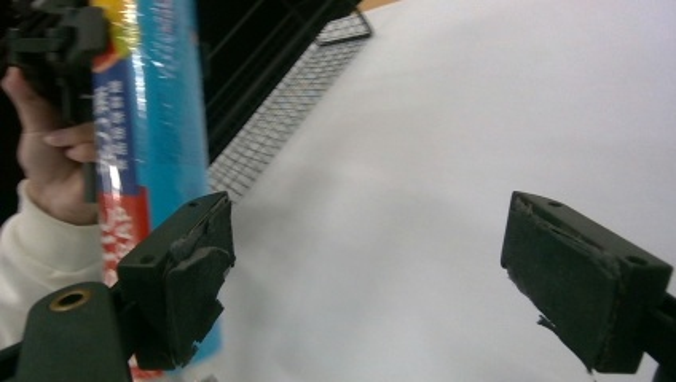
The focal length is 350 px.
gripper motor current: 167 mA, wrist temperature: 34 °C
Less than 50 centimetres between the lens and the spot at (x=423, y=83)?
Yes
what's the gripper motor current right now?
the gripper motor current is 167 mA.
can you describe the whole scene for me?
a pair of worn, dark jaws reach in from the sides over a mostly empty surface. on the left there's a shiny package with printed writing, and behind it a hand holding some black equipment. a wire mesh piece and a dark object sit near the top.
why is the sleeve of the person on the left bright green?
it's not green, it's white or cream
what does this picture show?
two dark gripper jaws are open over a plain surface, with a colorful package and someone's hand off to the left.
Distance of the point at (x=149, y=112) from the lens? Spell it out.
Eighteen centimetres
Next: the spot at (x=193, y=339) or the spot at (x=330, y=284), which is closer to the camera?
The spot at (x=193, y=339)
